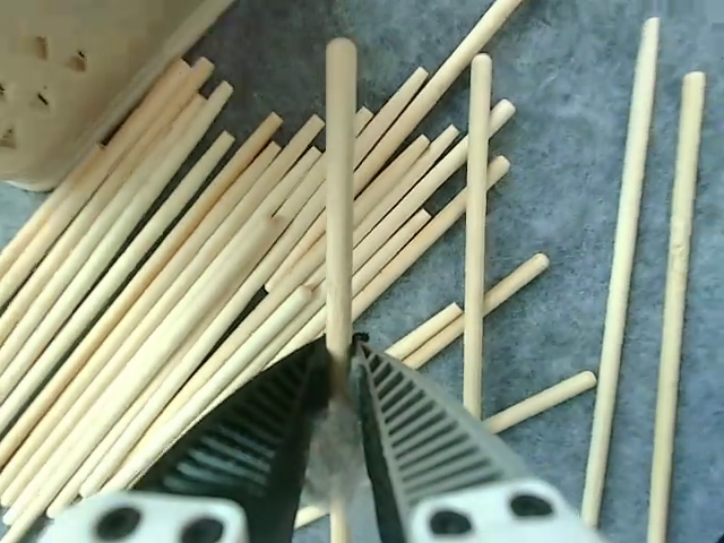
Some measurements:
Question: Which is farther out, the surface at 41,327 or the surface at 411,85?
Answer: the surface at 41,327

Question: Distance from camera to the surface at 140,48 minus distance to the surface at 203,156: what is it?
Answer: -0.9 inches

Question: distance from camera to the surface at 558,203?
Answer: 6.3 inches

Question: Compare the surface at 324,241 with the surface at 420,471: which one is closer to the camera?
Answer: the surface at 420,471

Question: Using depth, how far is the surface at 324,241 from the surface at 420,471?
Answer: 3.7 inches

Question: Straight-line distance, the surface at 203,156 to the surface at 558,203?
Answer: 4.5 inches

